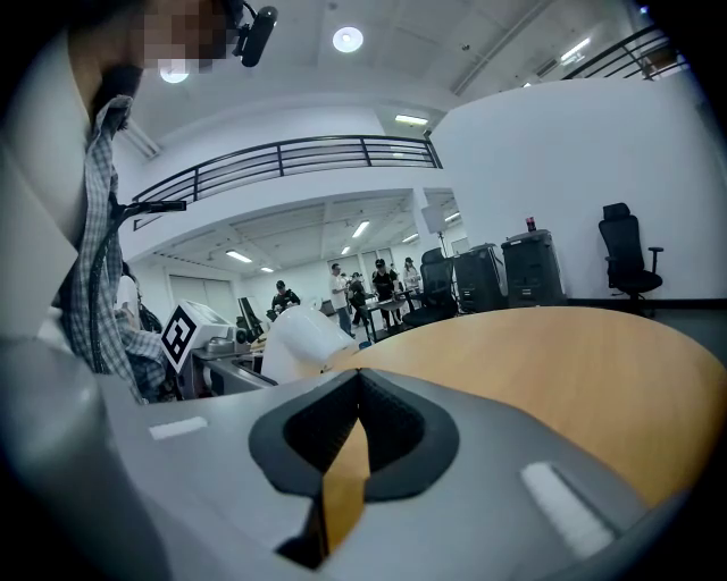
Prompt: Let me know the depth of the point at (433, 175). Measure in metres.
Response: Around 2.285 m.

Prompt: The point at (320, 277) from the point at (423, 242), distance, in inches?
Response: Looks like 106.1 in.

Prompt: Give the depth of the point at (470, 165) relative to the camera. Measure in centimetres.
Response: Looks like 183.3 cm.

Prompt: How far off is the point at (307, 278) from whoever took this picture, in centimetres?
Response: Roughly 409.4 cm from the viewpoint.

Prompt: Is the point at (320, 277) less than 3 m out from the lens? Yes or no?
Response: No.

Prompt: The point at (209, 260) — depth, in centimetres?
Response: Estimated at 270.6 cm.

